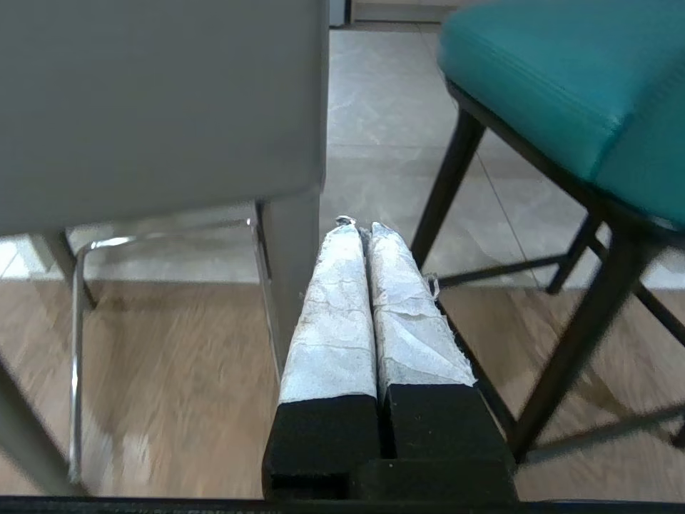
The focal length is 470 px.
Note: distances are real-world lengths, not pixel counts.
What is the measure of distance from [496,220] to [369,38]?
1321 millimetres

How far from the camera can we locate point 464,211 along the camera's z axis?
48.89 inches

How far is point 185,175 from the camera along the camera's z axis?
1.112 ft

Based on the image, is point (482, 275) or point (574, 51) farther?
point (482, 275)

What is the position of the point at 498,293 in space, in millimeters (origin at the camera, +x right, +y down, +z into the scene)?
(342, 81, 1032)

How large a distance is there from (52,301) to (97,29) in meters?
0.87

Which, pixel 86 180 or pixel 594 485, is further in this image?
pixel 594 485

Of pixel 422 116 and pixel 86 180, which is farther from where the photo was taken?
pixel 422 116

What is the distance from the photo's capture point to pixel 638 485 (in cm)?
75.2

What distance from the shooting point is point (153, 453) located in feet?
2.41

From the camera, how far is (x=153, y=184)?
33.6 centimetres

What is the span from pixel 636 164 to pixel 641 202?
31 millimetres

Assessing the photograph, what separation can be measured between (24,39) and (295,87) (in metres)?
0.16

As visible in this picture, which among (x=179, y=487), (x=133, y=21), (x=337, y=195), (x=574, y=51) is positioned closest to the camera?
(x=133, y=21)

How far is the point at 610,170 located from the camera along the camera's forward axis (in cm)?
36.7

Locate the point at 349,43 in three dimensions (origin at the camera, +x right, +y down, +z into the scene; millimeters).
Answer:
(27, -962, 2083)

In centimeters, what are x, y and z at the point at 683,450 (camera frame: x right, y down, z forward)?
(57.9, 32.8, 79.8)

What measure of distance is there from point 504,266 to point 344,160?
645 mm

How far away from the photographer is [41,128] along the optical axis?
0.28 m

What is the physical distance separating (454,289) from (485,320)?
100mm

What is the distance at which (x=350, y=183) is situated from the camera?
130.6 centimetres

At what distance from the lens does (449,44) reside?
523 mm

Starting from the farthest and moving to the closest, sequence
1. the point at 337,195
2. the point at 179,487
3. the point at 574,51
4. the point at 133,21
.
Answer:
the point at 337,195 > the point at 179,487 > the point at 574,51 > the point at 133,21
